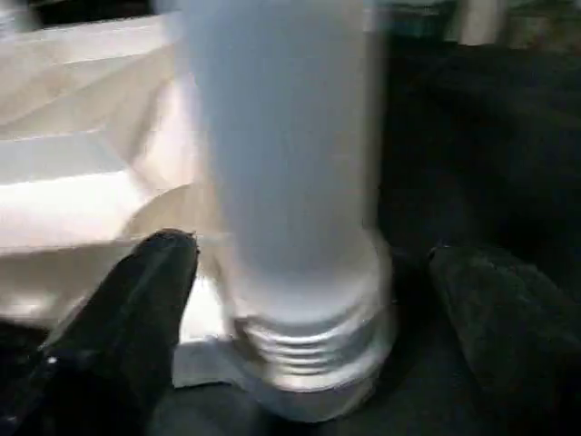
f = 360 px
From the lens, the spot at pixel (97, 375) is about 5.5 centimetres away.
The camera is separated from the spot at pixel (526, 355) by 6.8 centimetres.
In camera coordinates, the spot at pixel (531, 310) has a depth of 7.0 centimetres.
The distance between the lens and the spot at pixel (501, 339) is 7.3 centimetres.
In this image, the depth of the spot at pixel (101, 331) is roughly 5.9 centimetres.
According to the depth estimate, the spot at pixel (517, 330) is 7.0 centimetres from the camera.
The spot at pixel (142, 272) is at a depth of 7.2 centimetres.
